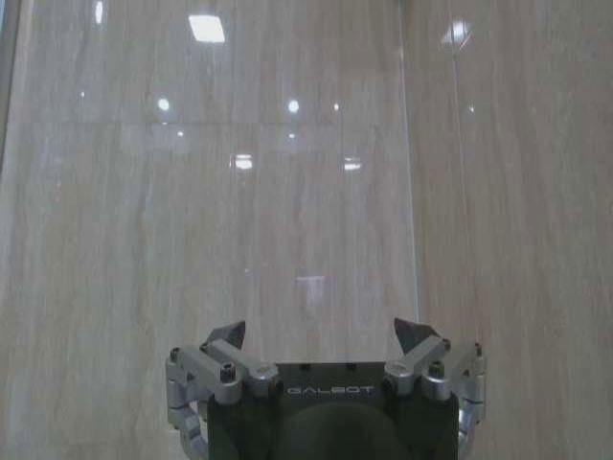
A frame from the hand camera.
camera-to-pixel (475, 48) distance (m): 0.56
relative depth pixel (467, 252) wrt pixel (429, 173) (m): -0.15
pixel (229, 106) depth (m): 0.83
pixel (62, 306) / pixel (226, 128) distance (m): 0.52
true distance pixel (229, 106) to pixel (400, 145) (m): 0.47
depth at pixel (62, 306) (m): 0.75
